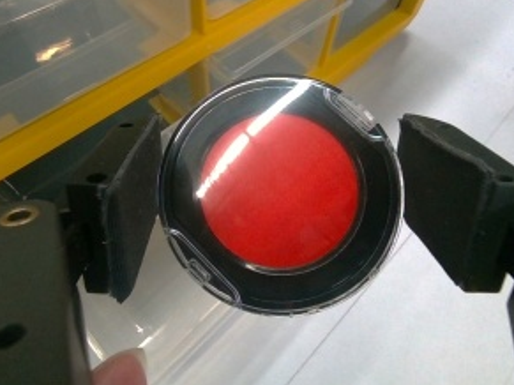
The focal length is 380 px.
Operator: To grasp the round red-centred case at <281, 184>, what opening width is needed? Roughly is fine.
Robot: Around 5 centimeters, I'd say.
